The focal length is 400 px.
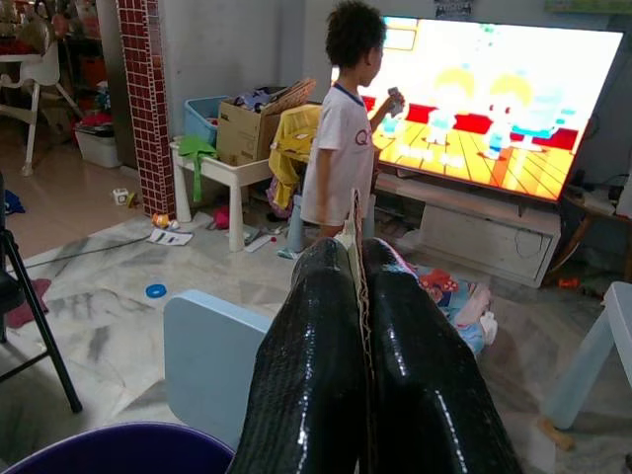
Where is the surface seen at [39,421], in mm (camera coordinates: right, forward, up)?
(-682, 1001, -474)

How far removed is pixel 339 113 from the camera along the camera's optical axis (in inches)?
46.08

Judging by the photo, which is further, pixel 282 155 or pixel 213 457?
pixel 282 155

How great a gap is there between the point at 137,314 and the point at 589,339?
133.6cm

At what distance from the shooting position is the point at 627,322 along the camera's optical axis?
816 mm

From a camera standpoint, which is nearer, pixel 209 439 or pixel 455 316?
pixel 209 439

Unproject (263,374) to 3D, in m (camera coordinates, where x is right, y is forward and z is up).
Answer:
(-0.008, 0.062, -0.022)

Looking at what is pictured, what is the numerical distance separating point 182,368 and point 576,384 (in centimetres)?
99.5

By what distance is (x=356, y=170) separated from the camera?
1279 millimetres

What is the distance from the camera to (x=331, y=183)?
127.4 cm

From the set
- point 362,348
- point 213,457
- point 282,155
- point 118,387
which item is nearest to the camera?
point 362,348

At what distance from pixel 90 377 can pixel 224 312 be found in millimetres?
894

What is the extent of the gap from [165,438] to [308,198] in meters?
1.04

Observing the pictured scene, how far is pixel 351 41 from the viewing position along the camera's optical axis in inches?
43.21

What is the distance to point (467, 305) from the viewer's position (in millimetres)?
1169

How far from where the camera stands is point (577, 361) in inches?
39.66

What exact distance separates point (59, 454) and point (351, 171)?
1046mm

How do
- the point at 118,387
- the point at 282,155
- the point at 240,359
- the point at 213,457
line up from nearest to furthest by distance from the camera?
the point at 213,457
the point at 240,359
the point at 118,387
the point at 282,155

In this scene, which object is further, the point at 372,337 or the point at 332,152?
the point at 332,152

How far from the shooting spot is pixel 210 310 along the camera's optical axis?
47.7 cm

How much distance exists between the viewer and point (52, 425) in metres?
0.99

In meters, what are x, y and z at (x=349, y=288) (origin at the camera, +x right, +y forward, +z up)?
(0.006, 0.073, -0.010)
